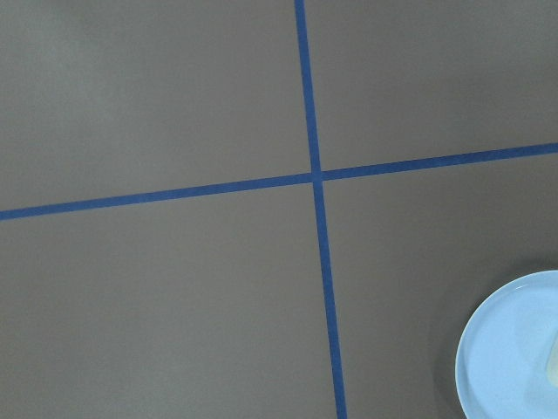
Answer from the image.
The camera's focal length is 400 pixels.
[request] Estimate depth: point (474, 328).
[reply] About 385 millimeters.
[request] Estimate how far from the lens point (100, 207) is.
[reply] About 434 millimeters from the camera.
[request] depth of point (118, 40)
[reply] Looks like 436 millimeters.
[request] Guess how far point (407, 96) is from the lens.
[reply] The depth is 404 millimeters.
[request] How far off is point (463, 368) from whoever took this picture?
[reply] It's about 384 millimeters away.
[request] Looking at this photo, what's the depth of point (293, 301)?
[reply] I'd say 412 millimeters.
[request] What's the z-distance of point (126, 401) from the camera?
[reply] It's 427 millimeters away.
